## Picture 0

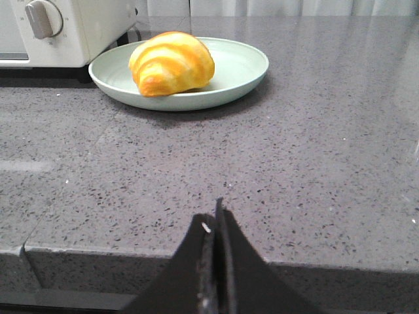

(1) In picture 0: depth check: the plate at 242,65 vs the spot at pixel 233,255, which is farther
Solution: The plate at 242,65.
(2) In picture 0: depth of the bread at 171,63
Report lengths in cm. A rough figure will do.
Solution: Approximately 28 cm.
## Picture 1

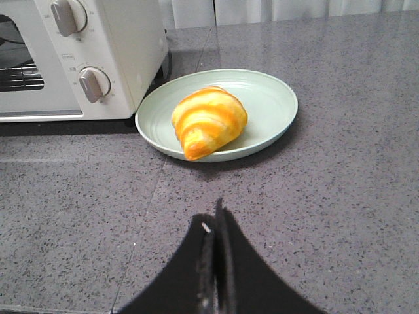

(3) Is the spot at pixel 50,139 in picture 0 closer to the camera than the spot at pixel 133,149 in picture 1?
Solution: Yes.
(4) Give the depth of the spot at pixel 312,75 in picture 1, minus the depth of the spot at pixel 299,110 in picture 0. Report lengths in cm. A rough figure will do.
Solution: 17 cm.
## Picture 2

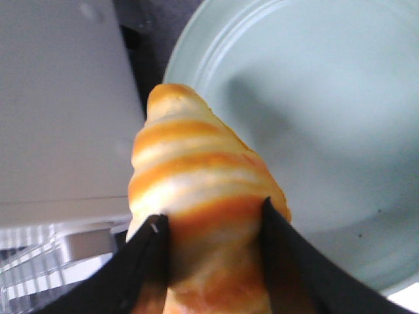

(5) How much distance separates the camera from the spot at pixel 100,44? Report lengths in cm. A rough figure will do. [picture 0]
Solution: Approximately 38 cm.
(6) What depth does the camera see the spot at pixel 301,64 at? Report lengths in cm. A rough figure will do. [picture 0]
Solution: Approximately 43 cm.
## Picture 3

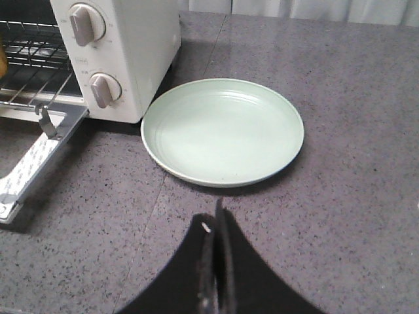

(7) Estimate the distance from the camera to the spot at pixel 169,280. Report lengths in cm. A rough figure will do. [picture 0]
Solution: Approximately 7 cm.
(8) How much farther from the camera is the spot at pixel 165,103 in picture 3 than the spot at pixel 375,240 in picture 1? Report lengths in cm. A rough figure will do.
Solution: 17 cm.
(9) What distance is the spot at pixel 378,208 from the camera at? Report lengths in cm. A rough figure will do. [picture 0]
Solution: Approximately 20 cm.
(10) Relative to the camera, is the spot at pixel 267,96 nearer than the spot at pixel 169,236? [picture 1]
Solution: No.
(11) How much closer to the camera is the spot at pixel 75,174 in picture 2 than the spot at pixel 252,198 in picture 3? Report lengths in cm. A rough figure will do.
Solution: 16 cm.
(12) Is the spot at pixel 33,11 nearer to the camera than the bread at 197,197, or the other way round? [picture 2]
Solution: The bread at 197,197.
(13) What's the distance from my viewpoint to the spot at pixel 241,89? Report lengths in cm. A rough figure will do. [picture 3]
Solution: Approximately 46 cm.
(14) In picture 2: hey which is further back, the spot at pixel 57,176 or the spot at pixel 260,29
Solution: The spot at pixel 260,29.
